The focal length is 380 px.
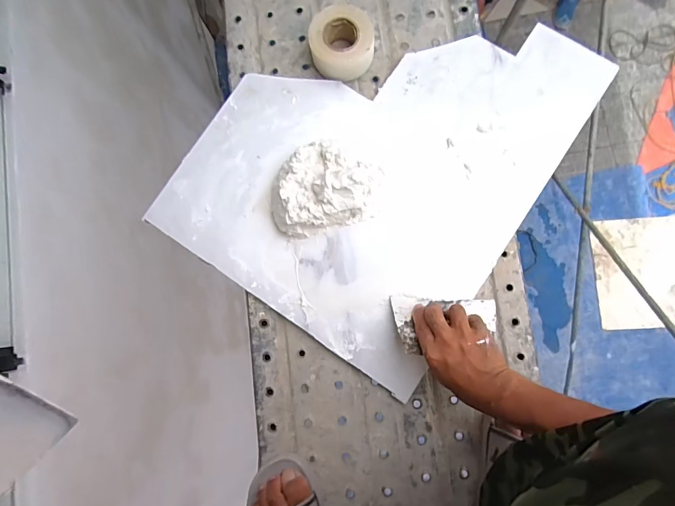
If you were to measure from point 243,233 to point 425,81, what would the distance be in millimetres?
387

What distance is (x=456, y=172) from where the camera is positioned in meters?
0.607

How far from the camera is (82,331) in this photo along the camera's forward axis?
1.056 metres

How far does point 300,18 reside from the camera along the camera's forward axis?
680 millimetres

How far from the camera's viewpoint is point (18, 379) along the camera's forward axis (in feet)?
2.796

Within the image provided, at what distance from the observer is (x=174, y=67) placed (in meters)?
2.141

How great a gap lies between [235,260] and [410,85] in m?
0.404

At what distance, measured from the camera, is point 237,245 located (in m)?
0.616

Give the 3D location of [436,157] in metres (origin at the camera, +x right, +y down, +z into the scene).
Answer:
(0.158, -0.152, 0.609)

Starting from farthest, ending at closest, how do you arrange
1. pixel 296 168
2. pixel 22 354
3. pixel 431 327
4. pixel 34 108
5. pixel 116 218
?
pixel 116 218 > pixel 34 108 > pixel 22 354 > pixel 296 168 > pixel 431 327

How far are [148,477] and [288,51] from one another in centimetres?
130.0

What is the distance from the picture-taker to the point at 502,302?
59.2 centimetres

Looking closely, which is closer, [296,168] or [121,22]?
[296,168]

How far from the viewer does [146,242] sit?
4.683ft

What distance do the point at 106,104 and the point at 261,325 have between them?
4.113 ft

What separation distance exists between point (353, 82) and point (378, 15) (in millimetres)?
132

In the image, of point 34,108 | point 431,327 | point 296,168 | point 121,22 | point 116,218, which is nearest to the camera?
point 431,327

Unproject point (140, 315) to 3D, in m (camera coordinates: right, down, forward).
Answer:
(-0.667, 0.213, 1.312)

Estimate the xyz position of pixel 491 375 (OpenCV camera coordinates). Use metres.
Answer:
(0.187, 0.148, 0.464)

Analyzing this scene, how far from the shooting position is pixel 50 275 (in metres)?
0.966

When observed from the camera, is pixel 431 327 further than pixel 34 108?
No

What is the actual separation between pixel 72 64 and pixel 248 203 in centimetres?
107.5

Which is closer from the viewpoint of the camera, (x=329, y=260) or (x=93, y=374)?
(x=329, y=260)
